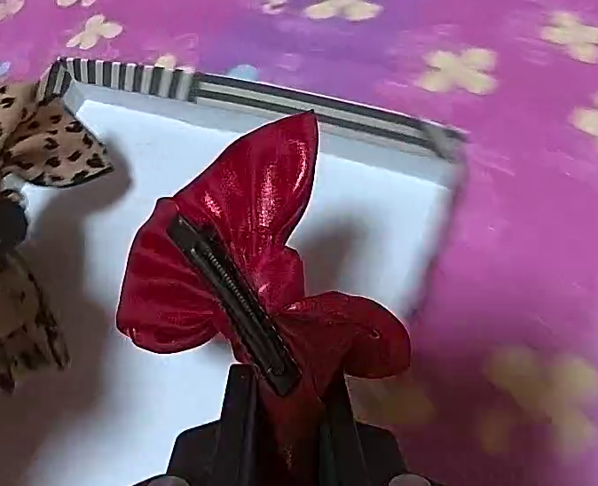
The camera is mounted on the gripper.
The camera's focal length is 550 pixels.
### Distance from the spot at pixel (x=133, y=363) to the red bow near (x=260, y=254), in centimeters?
roughly 11cm

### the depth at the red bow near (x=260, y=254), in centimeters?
roughly 13cm

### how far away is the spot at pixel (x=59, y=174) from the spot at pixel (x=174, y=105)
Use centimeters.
roughly 7cm

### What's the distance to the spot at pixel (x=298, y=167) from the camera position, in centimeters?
roughly 13cm

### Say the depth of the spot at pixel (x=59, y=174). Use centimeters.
roughly 23cm

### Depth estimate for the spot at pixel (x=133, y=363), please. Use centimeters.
roughly 21cm

